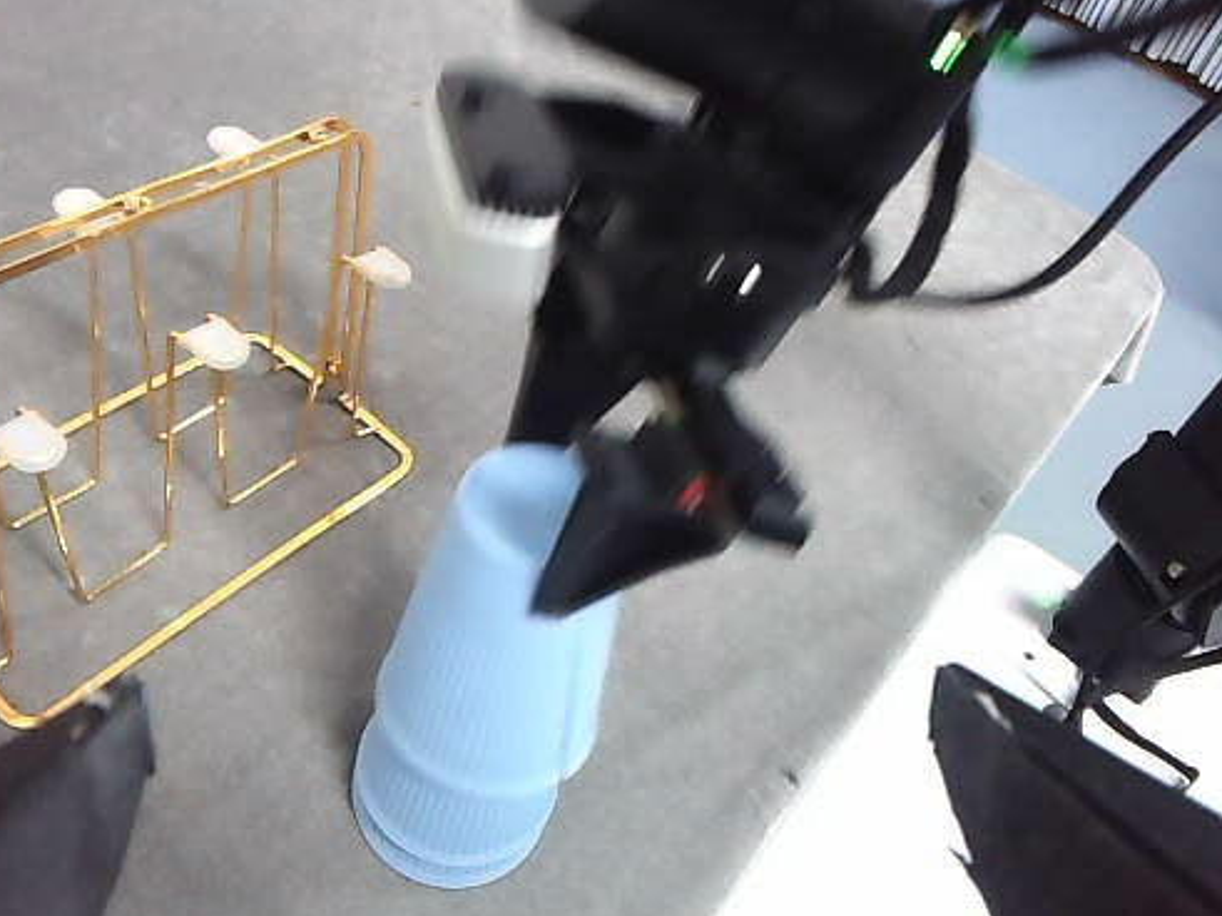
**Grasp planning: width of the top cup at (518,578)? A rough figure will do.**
Roughly 8 cm

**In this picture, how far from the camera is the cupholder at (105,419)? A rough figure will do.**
Roughly 58 cm

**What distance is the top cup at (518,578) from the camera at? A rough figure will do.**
Roughly 34 cm

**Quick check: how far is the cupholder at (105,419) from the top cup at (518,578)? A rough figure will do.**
Roughly 33 cm

